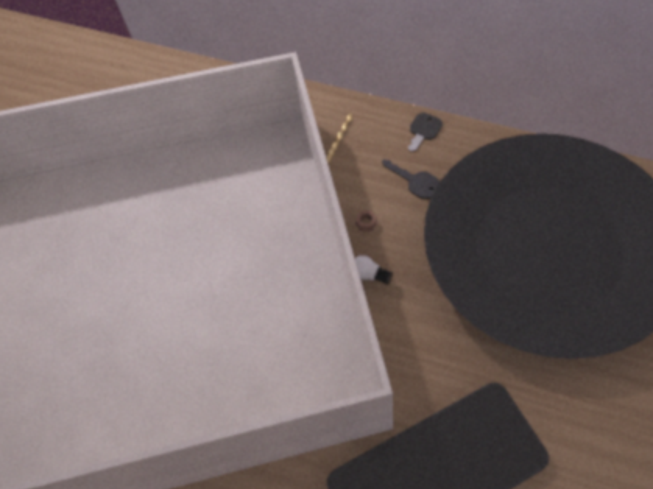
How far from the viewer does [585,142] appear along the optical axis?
57.4cm

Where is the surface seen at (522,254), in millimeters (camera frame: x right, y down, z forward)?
(159, 8, 544)

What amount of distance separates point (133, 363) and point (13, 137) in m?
0.217

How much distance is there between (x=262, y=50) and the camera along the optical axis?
3.787 ft

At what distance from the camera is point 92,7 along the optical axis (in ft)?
7.175

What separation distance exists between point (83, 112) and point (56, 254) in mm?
118

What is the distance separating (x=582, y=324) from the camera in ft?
1.651

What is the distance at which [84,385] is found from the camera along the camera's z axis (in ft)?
1.712

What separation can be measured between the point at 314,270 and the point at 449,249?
0.362 feet

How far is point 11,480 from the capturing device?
49.0 centimetres

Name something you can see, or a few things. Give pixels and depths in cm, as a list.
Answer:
- phone (435, 474): 45.9 cm
- bin (117, 302): 55.5 cm
- bulb (371, 270): 53.5 cm
- key (424, 128): 62.1 cm

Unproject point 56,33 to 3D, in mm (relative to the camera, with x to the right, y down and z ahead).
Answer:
(-272, -214, 726)

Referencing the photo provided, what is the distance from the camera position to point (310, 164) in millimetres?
610

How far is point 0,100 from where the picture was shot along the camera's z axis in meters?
0.684
